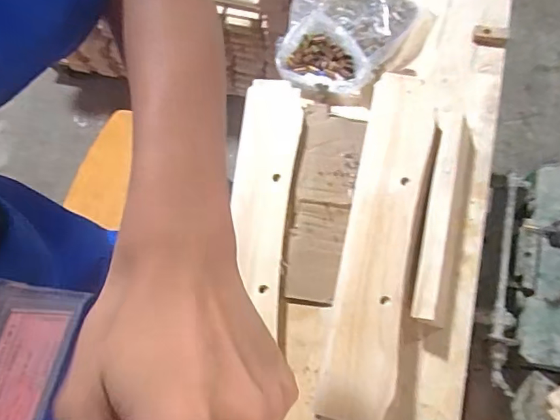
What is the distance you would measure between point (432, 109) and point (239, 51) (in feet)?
2.492

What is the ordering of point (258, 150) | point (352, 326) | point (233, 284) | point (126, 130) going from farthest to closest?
1. point (126, 130)
2. point (258, 150)
3. point (352, 326)
4. point (233, 284)

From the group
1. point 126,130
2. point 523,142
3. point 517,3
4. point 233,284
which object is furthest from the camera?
point 517,3

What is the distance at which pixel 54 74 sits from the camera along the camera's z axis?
5.395 feet

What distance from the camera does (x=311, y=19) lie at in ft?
2.392

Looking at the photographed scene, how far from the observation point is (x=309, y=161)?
720 mm

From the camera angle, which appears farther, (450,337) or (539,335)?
(539,335)

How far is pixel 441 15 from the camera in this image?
31.47 inches

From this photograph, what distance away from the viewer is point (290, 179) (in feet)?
2.287

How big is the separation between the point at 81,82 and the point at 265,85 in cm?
111.6

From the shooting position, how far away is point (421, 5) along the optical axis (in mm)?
813

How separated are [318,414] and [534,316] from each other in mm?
388

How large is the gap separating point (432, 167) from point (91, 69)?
125.9 centimetres

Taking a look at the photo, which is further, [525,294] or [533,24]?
[533,24]

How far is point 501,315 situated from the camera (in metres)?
0.699

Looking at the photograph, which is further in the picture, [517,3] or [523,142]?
[517,3]

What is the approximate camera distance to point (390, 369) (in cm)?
55.8

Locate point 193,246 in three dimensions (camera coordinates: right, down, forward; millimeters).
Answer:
(-35, 15, 198)

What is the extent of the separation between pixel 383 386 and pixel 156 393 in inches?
17.78

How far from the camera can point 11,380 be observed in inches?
9.12

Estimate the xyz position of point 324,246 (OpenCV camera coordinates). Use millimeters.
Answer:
(62, 51, 673)

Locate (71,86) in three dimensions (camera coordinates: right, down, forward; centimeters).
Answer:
(-68.9, -41.0, 165.2)

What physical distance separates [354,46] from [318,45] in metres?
0.059
